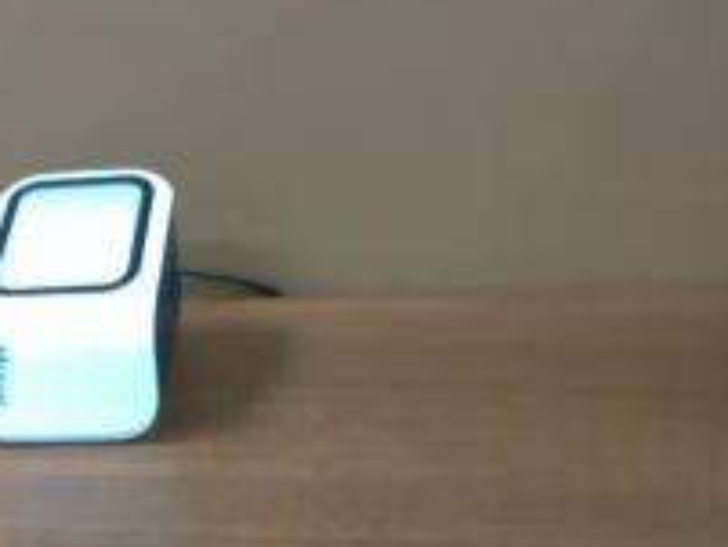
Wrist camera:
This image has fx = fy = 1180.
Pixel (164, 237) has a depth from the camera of 21 in.
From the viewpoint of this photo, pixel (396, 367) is 22 in away.
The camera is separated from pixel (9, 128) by 24 in.
